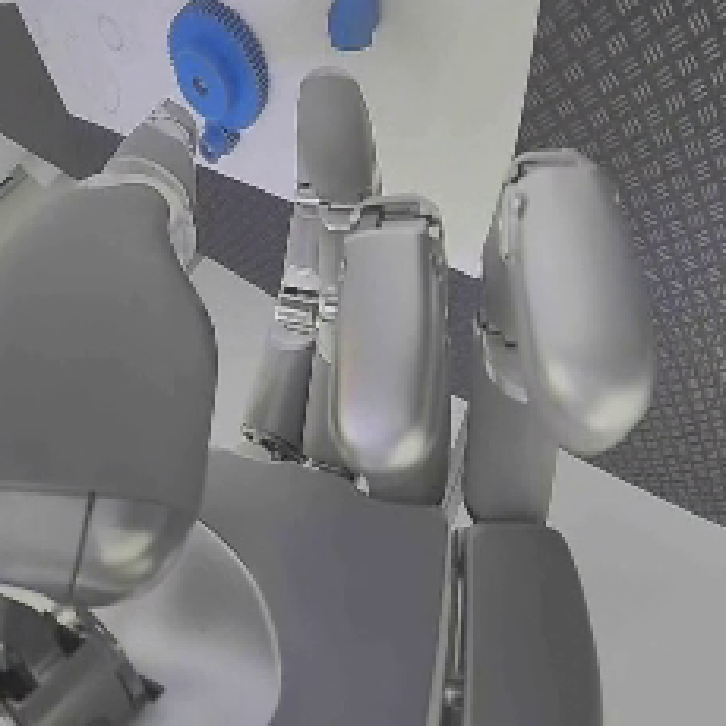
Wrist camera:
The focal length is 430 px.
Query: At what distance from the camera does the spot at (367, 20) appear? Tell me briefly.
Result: The depth of the spot at (367, 20) is 128mm.
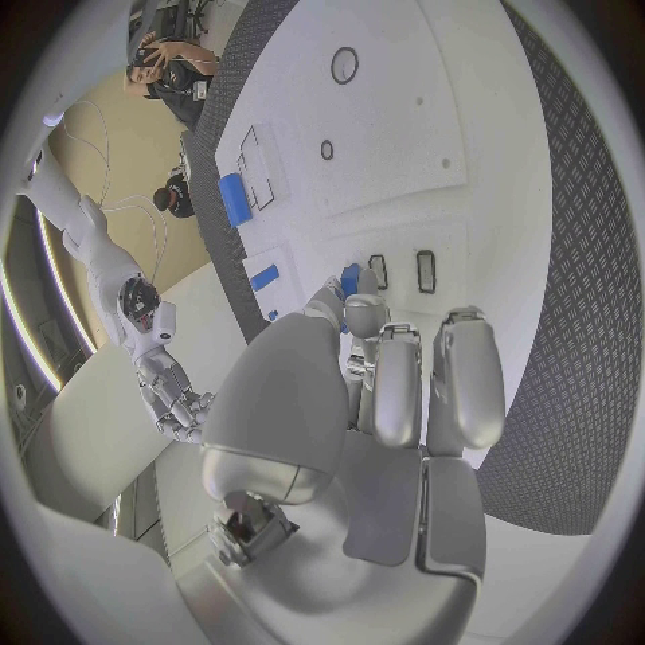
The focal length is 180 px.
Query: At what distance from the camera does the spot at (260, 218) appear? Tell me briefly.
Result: The depth of the spot at (260, 218) is 218mm.
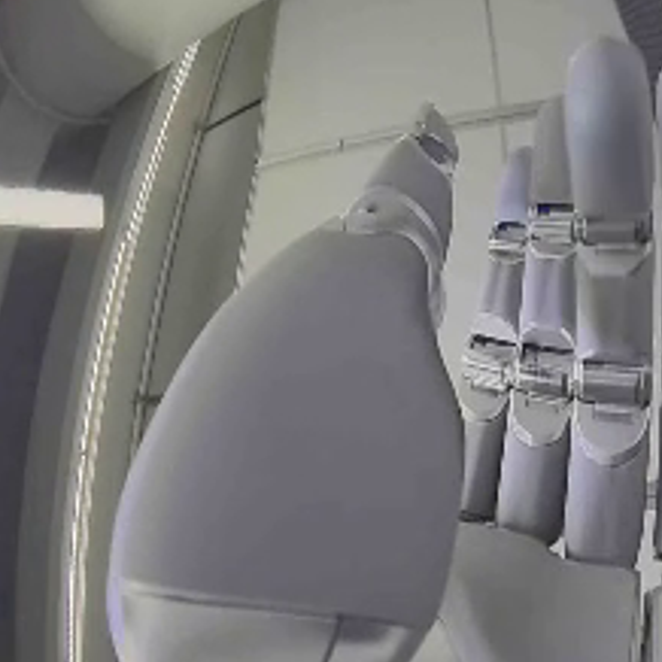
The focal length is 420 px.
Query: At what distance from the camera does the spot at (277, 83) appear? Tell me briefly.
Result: The depth of the spot at (277, 83) is 1387mm.
